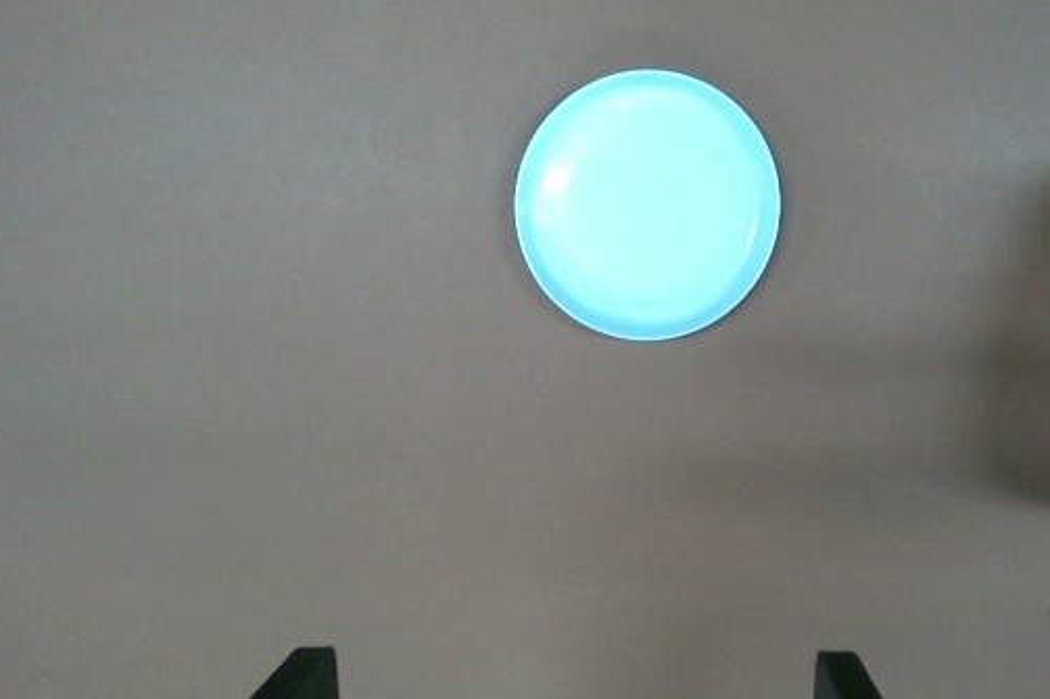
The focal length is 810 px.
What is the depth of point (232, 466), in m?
0.622
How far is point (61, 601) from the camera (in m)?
0.643
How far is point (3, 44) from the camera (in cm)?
56.6
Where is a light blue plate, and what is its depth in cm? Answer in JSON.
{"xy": [650, 199], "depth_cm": 57.9}
